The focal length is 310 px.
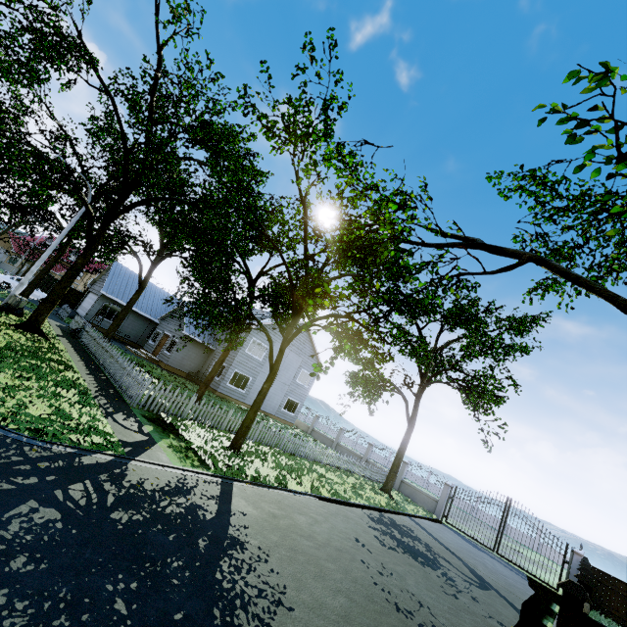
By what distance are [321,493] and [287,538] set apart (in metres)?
5.71

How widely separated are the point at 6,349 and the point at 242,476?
28.2 feet

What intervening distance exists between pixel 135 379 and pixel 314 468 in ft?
32.3

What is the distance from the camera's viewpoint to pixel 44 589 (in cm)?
320

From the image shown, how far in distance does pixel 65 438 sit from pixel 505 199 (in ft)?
49.9

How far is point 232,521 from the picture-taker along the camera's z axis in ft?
21.7

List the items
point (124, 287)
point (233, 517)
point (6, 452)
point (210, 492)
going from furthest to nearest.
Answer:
point (124, 287)
point (210, 492)
point (233, 517)
point (6, 452)

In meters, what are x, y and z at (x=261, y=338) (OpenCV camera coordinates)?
(-4.54, 2.16, 27.14)

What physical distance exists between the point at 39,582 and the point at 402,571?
8.80 m

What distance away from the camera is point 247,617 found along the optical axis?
420 centimetres

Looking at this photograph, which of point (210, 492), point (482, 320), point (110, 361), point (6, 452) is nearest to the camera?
point (6, 452)

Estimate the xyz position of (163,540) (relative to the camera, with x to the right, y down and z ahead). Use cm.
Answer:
(-235, 354, 489)

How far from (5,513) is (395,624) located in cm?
662

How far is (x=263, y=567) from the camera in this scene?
5520 millimetres

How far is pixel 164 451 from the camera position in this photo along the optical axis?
855 centimetres

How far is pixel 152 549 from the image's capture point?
15.0ft

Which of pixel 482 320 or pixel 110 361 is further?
pixel 482 320

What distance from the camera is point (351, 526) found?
10438 mm

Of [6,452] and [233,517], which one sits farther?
[233,517]

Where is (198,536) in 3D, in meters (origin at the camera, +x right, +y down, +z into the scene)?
(-2.01, 3.89, 5.47)

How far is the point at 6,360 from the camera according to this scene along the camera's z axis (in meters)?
8.92

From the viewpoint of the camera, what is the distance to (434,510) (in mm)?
22438

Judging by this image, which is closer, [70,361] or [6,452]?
[6,452]
